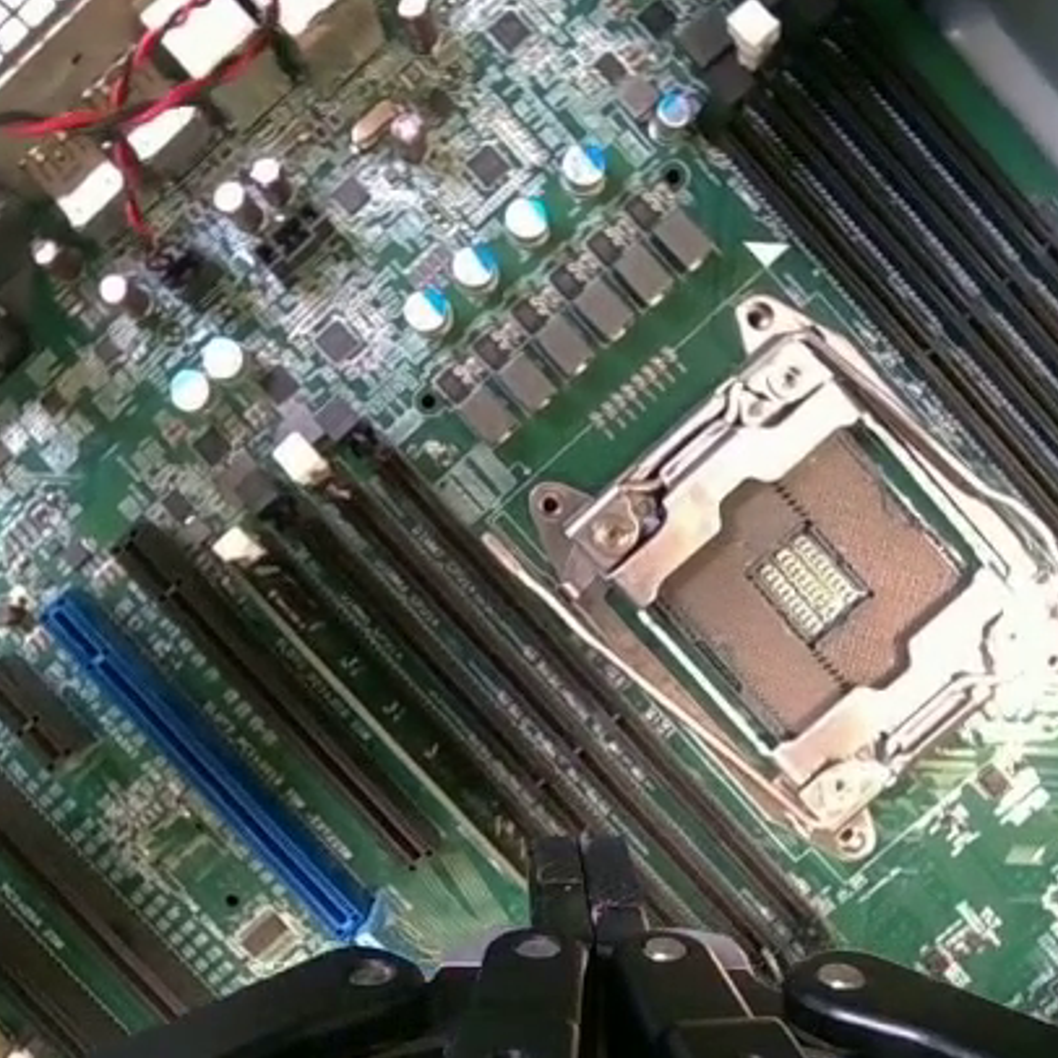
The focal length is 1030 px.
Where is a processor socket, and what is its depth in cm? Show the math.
Pixel: (811, 577)
Edges: (671, 433), (949, 730)
Span in the image = sqrt((949 - 671)**2 + (730 - 433)**2) = 407 px
Physical span ~ 8.2 cm
Depth = focal length * physical span / span in the image = 1030 * 8.2 / 407 = 20.8 cm
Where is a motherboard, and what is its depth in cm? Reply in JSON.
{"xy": [611, 410], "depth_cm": 20.7}
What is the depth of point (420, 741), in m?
0.212
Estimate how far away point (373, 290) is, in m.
0.207
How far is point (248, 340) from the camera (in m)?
0.208
